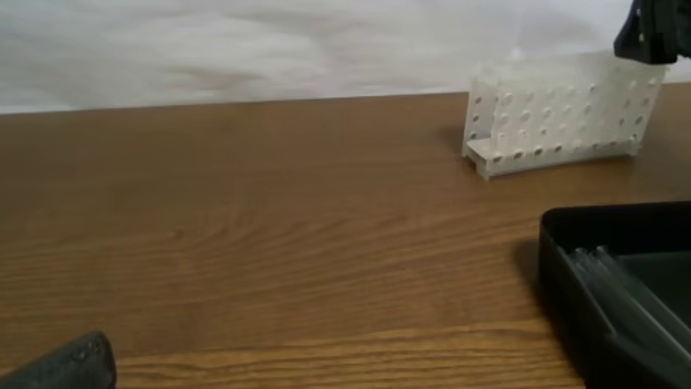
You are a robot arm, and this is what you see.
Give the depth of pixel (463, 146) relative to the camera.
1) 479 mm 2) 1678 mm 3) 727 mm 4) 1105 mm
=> 1) 479 mm
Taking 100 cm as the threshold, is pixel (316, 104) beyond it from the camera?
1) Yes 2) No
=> 2) No
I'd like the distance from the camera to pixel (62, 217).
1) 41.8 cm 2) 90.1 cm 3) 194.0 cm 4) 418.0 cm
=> 1) 41.8 cm
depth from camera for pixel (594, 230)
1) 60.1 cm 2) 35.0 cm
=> 2) 35.0 cm
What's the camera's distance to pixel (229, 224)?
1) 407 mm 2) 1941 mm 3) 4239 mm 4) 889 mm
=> 1) 407 mm
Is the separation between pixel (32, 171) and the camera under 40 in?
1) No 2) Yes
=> 2) Yes
